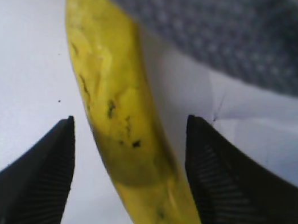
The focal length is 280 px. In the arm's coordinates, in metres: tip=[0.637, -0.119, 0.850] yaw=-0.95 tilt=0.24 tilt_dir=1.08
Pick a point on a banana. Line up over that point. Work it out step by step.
Banana: pixel (119, 122)
Spot straight below the gripper: (128, 135)
Error right in the picture ~ -0.003 m
Error up in the picture ~ 0.010 m
Picture right, in the arm's axes = (cos(yaw), sin(yaw)) = (cos(-0.95), sin(-0.95)) = (0.582, -0.813)
Picture up, in the arm's axes = (-sin(yaw), cos(yaw)) = (0.813, 0.582)
Move = error right * picture right + error up * picture up = -0.003 * (0.582, -0.813) + 0.010 * (0.813, 0.582) = (0.006, 0.008) m
Target = tip + move = (0.637, -0.119) + (0.006, 0.008) = (0.643, -0.111) m
Length of the move = sqrt(0.006**2 + 0.008**2) = 0.010 m
Lined up before moving (within 0.02 m)? 0.010 < 0.02, so yes
